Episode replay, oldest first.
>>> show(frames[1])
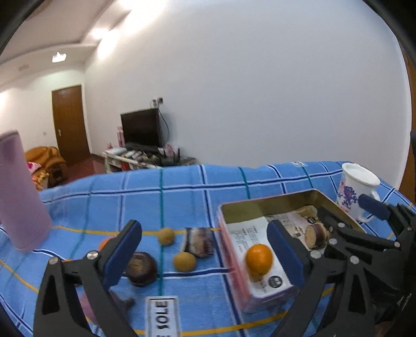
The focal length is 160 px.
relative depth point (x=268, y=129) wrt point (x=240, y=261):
39.1 in.
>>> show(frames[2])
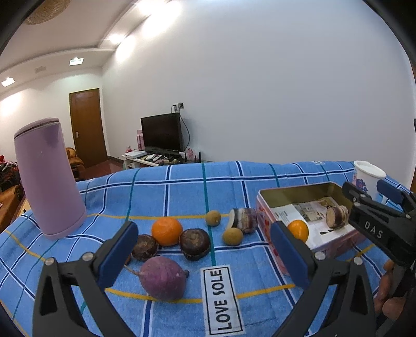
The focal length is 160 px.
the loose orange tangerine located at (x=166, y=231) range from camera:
8.4 in.
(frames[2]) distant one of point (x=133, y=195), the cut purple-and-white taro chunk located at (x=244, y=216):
Point (x=133, y=195).
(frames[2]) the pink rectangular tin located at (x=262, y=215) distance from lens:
9.2 in.
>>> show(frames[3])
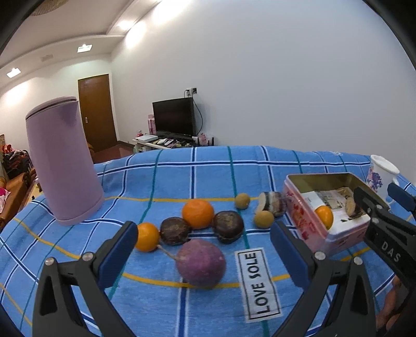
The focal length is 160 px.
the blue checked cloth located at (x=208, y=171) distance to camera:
12.4 in.
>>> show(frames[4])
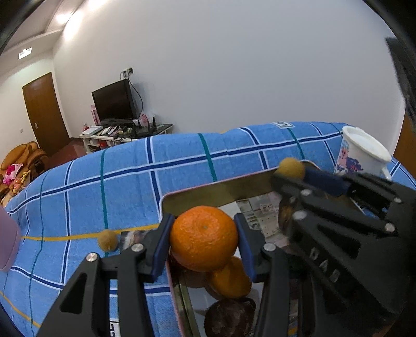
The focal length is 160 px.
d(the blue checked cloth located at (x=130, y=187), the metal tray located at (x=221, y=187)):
4.7 in.
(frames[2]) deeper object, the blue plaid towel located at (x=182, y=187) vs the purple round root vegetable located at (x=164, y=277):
The blue plaid towel.
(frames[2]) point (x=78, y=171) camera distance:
95.3 in.
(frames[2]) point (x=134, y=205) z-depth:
11.7 in.
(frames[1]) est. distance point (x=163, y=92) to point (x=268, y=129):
46.6 in.
